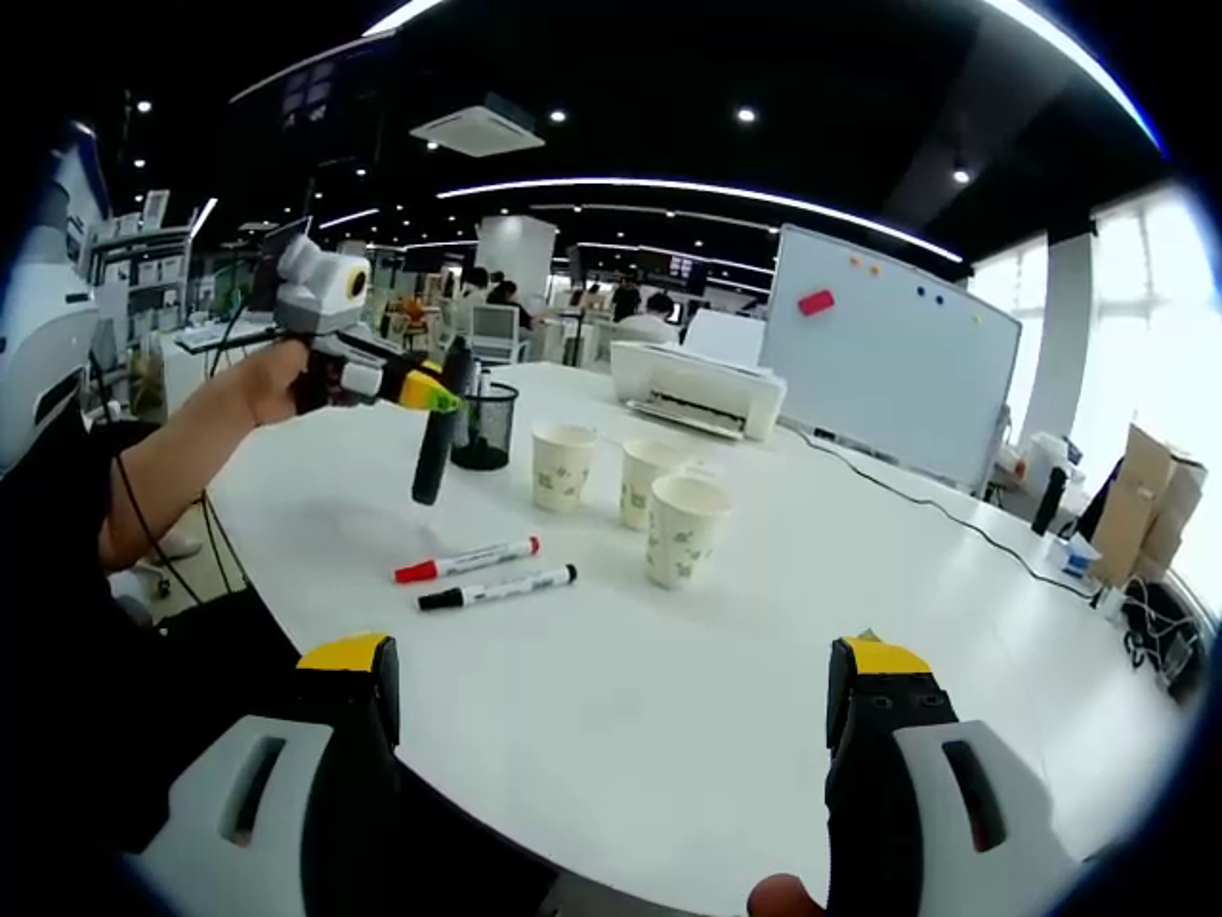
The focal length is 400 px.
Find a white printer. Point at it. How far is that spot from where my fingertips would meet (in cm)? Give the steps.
Where the fingertips would meet: at (647, 626), depth ≈ 12.8 cm
White printer: at (663, 381), depth ≈ 95.1 cm
Forward = object depth - fingertip depth = 95.1 - 12.8 = 82.3 cm
Right of the fingertips ≈ 10.9 cm
Down from the fingertips ≈ -25.5 cm
Distance = √(forward² + right² + down²) = √(82.3² + 10.9² + (-25.5)²) = 86.8 cm
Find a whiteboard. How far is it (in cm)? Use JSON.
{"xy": [902, 367], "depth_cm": 96.7}
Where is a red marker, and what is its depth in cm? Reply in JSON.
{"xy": [422, 572], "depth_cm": 28.4}
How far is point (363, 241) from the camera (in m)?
4.66
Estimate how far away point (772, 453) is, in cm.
83.9
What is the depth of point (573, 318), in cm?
381.1
